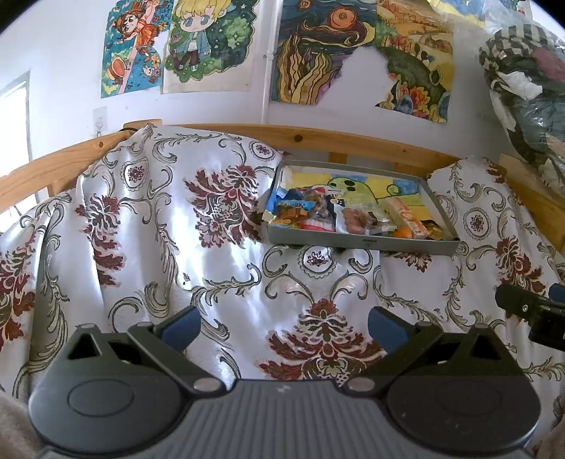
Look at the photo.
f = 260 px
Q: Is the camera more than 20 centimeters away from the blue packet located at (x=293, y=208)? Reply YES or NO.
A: YES
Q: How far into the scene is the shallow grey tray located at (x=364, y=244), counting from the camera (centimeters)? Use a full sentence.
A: Along the camera's viewing axis, the shallow grey tray located at (x=364, y=244) is 42.4 centimeters out.
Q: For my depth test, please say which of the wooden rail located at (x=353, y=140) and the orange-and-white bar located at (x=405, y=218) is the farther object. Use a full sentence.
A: Of the wooden rail located at (x=353, y=140) and the orange-and-white bar located at (x=405, y=218), the one farther from the camera is the wooden rail.
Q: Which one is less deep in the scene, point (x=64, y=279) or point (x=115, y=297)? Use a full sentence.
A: Between point (x=64, y=279) and point (x=115, y=297), the one that comes first in depth is point (x=64, y=279).
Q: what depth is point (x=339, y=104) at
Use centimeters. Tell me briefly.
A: The z-distance from the camera to point (x=339, y=104) is 62.8 centimeters.
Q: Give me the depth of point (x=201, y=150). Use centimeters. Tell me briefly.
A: In camera coordinates, point (x=201, y=150) has a depth of 46.6 centimeters.
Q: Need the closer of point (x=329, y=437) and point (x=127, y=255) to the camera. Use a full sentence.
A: Between point (x=127, y=255) and point (x=329, y=437), the nearer to the camera turns out to be point (x=329, y=437).
